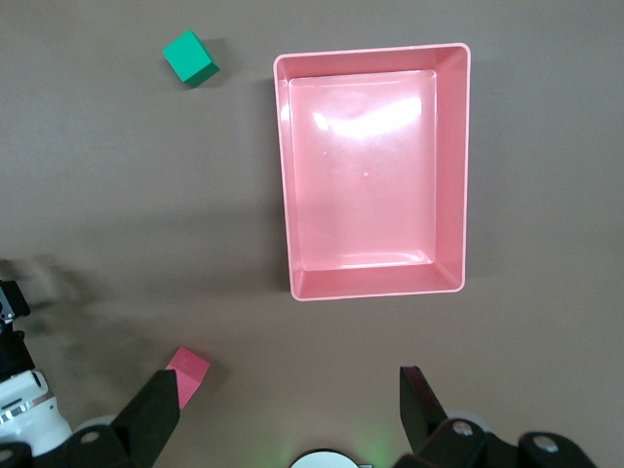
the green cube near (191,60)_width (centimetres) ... 5.0
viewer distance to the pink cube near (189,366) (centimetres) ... 62.4
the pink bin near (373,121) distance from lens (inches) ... 22.2
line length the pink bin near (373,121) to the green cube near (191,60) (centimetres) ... 26.8
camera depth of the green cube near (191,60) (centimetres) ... 50.1
